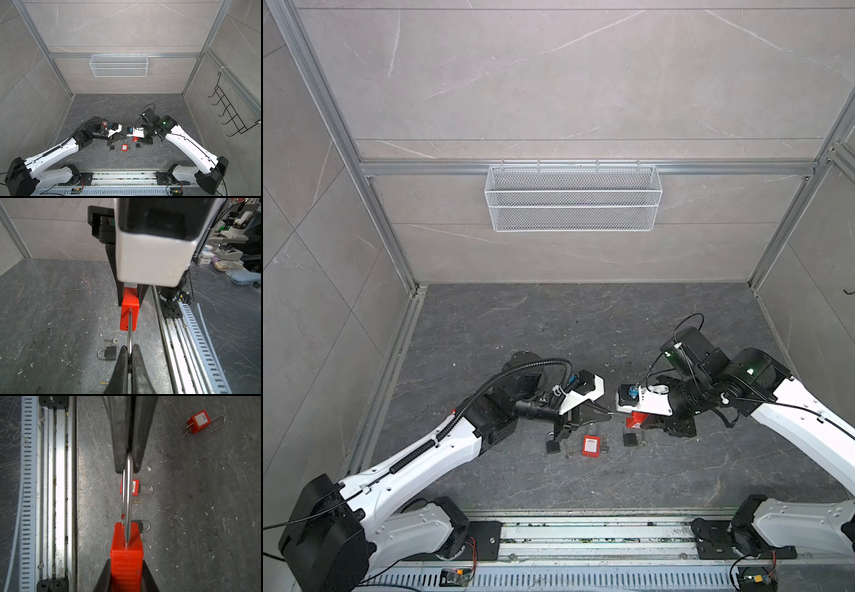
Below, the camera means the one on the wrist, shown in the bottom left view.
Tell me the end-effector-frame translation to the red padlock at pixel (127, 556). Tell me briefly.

You'd move 0.002m to the right, 0.028m up and 0.014m back.

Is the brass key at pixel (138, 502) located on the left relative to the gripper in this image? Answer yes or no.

No

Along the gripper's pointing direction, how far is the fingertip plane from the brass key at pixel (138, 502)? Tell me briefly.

Around 0.213m to go.

